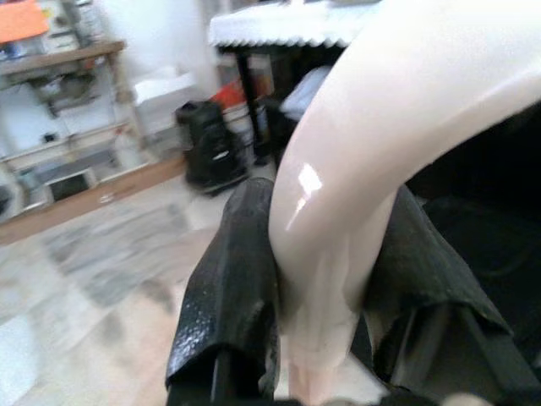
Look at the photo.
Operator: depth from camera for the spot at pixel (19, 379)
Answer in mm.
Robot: Around 990 mm
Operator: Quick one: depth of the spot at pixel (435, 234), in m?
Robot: Around 0.067 m
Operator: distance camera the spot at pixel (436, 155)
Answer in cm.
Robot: Around 6.3 cm
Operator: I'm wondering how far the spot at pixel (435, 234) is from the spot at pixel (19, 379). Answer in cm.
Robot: Around 130.3 cm
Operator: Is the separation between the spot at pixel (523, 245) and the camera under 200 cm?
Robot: Yes
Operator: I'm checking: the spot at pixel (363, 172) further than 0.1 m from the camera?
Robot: No
